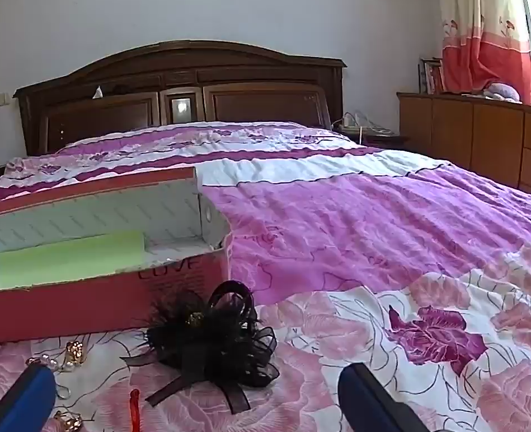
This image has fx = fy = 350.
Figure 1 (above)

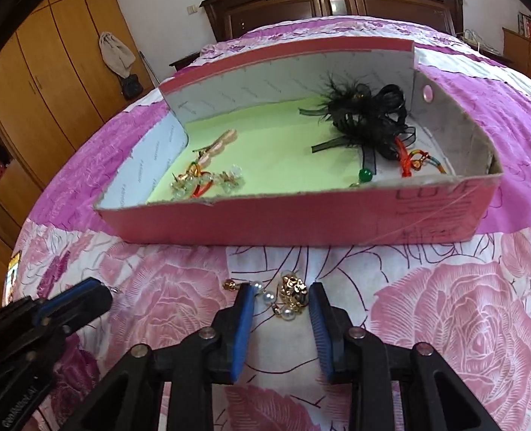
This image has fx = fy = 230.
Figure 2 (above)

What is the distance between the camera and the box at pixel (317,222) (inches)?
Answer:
4.2
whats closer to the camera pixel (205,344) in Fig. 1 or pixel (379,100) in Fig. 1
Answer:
pixel (205,344) in Fig. 1
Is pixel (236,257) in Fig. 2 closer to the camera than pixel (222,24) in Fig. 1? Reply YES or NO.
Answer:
YES
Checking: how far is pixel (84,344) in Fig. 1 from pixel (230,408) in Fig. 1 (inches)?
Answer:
4.9
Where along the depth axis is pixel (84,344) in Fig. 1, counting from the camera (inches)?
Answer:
8.1
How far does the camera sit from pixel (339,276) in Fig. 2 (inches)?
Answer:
4.3
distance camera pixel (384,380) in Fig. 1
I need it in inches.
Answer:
6.9
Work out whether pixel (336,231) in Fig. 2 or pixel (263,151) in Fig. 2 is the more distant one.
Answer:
pixel (263,151) in Fig. 2
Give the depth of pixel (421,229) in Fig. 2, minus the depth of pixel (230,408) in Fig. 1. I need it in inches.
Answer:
-2.3
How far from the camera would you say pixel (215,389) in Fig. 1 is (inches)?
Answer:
6.7
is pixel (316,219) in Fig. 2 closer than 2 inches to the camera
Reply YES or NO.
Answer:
NO
